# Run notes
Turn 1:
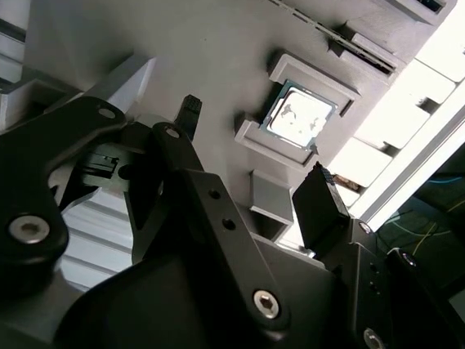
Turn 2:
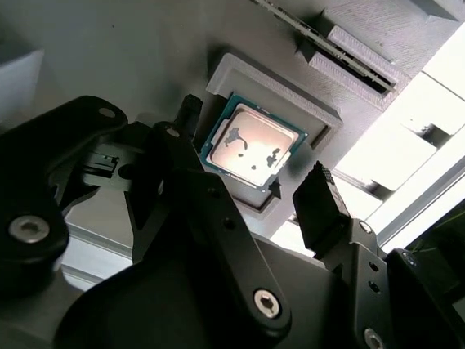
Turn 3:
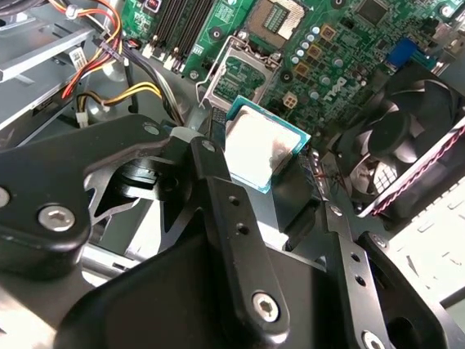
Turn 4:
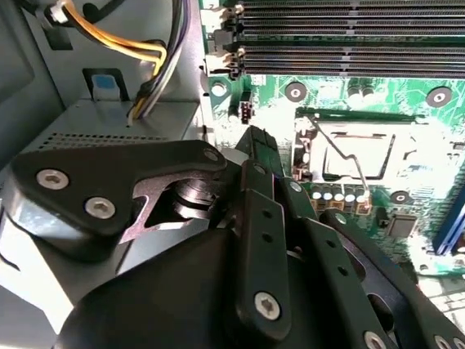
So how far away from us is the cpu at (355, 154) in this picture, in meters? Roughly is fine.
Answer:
0.19 m.
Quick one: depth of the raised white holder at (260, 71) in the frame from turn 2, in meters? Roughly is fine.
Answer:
0.13 m.
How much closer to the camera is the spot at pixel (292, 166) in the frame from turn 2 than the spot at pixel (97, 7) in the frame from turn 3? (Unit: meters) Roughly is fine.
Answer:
0.11 m.
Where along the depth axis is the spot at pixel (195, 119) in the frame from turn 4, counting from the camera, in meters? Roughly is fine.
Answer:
0.20 m.
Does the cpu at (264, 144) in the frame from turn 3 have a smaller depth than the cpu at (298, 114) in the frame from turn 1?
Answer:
Yes.
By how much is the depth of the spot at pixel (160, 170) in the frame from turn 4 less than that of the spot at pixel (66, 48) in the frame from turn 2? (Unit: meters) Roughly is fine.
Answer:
0.04 m.
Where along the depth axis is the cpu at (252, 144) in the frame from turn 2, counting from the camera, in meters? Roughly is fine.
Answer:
0.14 m.
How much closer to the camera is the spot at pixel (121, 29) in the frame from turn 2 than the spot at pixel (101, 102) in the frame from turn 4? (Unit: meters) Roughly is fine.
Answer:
0.08 m.
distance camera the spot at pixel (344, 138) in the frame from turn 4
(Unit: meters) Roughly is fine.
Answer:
0.19 m.
